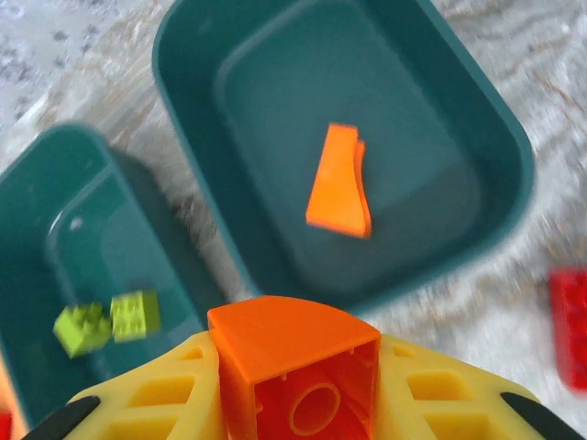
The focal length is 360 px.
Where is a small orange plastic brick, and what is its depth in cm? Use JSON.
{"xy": [300, 359], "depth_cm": 6.6}
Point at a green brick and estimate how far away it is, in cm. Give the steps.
Pixel: (135, 315)
Edge pixels: (112, 318), (159, 312)
Apparent size = √((159 − 112)² + (318 − 312)²) = 47 px
Physical size ≈ 3.8 cm
Distance = focal length × physical size / apparent size = 360 × 3.8 / 47 = 29.1 cm
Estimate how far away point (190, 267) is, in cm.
25.3
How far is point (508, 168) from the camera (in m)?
0.18
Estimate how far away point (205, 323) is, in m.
0.22
